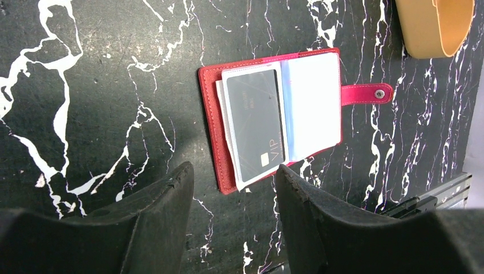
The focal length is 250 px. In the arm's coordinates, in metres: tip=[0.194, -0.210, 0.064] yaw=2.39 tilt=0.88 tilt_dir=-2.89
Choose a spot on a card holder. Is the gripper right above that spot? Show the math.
Card holder: pixel (358, 93)
Where the gripper would land: (198, 153)
Offset right in the image ≈ 0.178 m
Offset up in the image ≈ 0.048 m
Image right, in the arm's axes = (cos(yaw), sin(yaw)) = (cos(2.39), sin(2.39)) = (-0.731, 0.683)
Image up, in the arm's axes = (-sin(yaw), cos(yaw)) = (-0.683, -0.731)
Move = offset right · image right + offset up · image up = 0.178 · (-0.731, 0.683) + 0.048 · (-0.683, -0.731) = (-0.163, 0.086) m
Goal = tip + move = (0.194, -0.210) + (-0.163, 0.086) = (0.031, -0.124) m
Distance to move = √((-0.163)² + 0.086²) = 0.184 m
Lined up (within 0.02 m)? 0.184 ≥ 0.02, so no
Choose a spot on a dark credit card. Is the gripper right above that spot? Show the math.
Dark credit card: pixel (253, 91)
Where the gripper would land: (198, 153)
Offset right in the image ≈ 0.043 m
Offset up in the image ≈ 0.047 m
Image right, in the arm's axes = (cos(yaw), sin(yaw)) = (cos(2.39), sin(2.39)) = (-0.731, 0.683)
Image up, in the arm's axes = (-sin(yaw), cos(yaw)) = (-0.683, -0.731)
Move = offset right · image right + offset up · image up = 0.043 · (-0.731, 0.683) + 0.047 · (-0.683, -0.731) = (-0.064, -0.005) m
Goal = tip + move = (0.194, -0.210) + (-0.064, -0.005) = (0.130, -0.215) m
Distance to move = √((-0.064)² + (-0.005)²) = 0.064 m
Lined up (within 0.02 m)? 0.064 ≥ 0.02, so no
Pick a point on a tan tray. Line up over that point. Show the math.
Tan tray: pixel (436, 20)
Where the gripper would land: (198, 153)
Offset right in the image ≈ 0.267 m
Offset up in the image ≈ 0.130 m
Image right, in the arm's axes = (cos(yaw), sin(yaw)) = (cos(2.39), sin(2.39)) = (-0.731, 0.683)
Image up, in the arm's axes = (-sin(yaw), cos(yaw)) = (-0.683, -0.731)
Move = offset right · image right + offset up · image up = 0.267 · (-0.731, 0.683) + 0.130 · (-0.683, -0.731) = (-0.284, 0.087) m
Goal = tip + move = (0.194, -0.210) + (-0.284, 0.087) = (-0.090, -0.123) m
Distance to move = √((-0.284)² + 0.087²) = 0.297 m
Lined up to begin with (within 0.02 m)? 0.297 ≥ 0.02, so no
